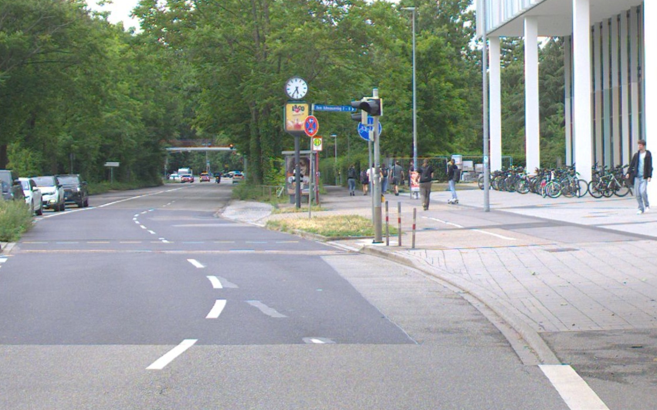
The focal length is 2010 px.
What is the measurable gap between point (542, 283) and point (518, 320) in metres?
5.60

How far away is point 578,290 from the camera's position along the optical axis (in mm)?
24226

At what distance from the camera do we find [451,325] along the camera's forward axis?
783 inches

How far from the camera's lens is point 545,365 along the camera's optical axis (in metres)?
15.7

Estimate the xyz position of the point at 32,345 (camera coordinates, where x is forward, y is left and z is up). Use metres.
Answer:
(17.58, 2.56, -1.21)

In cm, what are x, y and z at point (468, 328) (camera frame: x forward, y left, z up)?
(1942, -135, -119)

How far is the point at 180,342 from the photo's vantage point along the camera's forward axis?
17.8 metres

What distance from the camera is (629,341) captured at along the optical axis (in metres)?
17.4

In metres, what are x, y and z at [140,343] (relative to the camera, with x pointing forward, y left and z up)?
(17.82, 1.66, -1.21)

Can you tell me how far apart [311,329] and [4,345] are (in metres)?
3.25

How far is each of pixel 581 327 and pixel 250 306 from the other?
16.6 feet

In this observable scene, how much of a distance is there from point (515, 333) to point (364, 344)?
2.09 meters

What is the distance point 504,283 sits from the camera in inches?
1057

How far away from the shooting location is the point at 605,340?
17587mm

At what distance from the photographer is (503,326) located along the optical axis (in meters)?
19.8

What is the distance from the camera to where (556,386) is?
1423 centimetres
